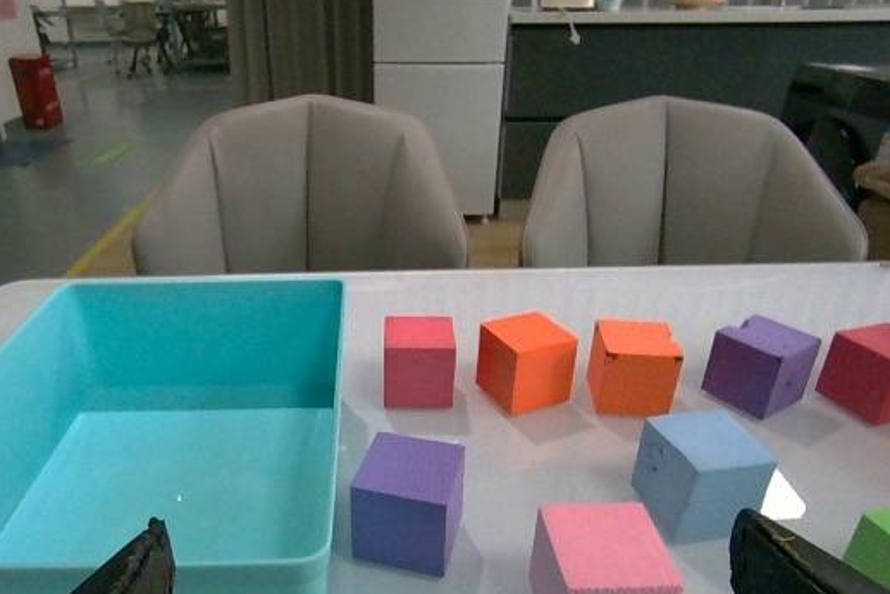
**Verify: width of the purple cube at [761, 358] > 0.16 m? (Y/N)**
N

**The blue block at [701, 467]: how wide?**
0.085 m

